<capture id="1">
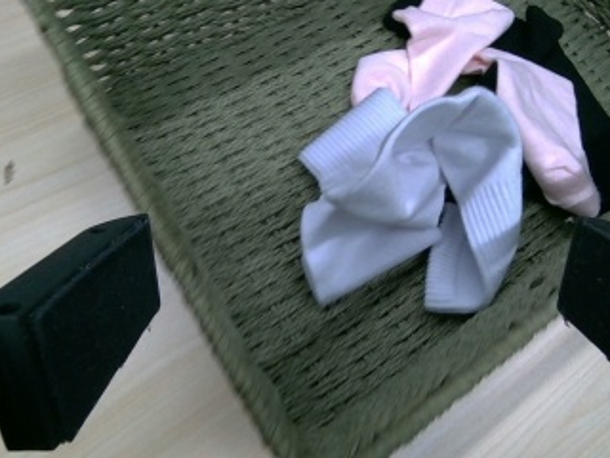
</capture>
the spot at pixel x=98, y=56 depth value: 25.6 cm
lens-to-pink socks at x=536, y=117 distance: 25.9 cm
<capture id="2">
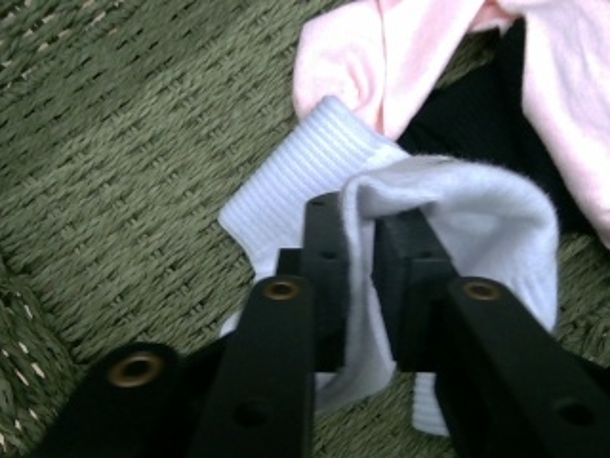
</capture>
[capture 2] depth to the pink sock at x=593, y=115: 15.4 cm
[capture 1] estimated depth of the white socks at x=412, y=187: 22.3 cm
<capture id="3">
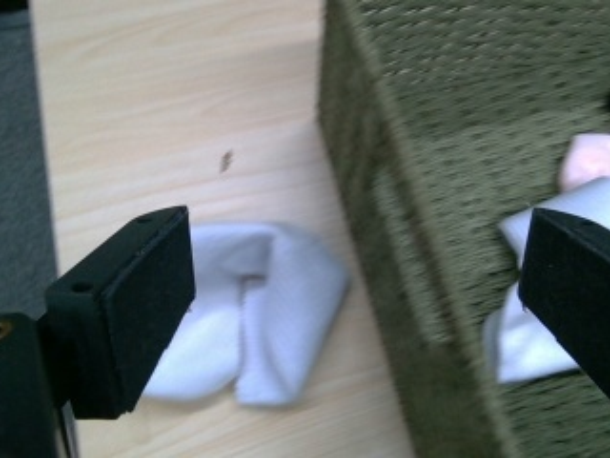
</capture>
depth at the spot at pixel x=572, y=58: 30.1 cm
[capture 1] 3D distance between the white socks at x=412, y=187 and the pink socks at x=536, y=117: 11.0 cm
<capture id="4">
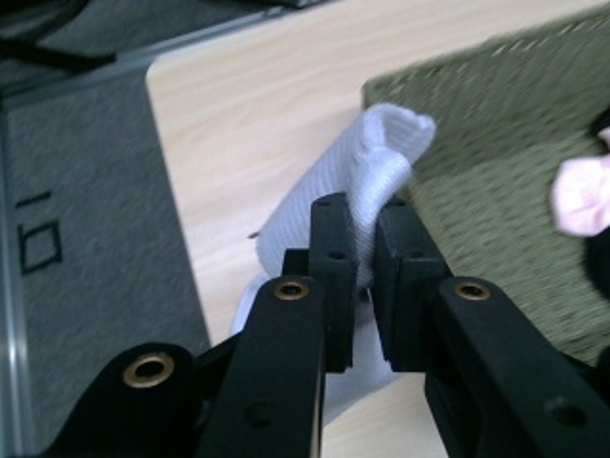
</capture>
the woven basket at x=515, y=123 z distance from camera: 38.4 cm
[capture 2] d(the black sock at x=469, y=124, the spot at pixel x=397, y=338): 12.2 cm
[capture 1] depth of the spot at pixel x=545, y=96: 28.0 cm
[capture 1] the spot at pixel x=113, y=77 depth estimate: 27.5 cm
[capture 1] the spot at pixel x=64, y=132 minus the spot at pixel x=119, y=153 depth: 13.2 cm
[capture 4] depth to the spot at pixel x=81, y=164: 118.4 cm
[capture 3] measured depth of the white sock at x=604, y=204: 23.0 cm
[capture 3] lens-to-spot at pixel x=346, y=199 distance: 25.5 cm
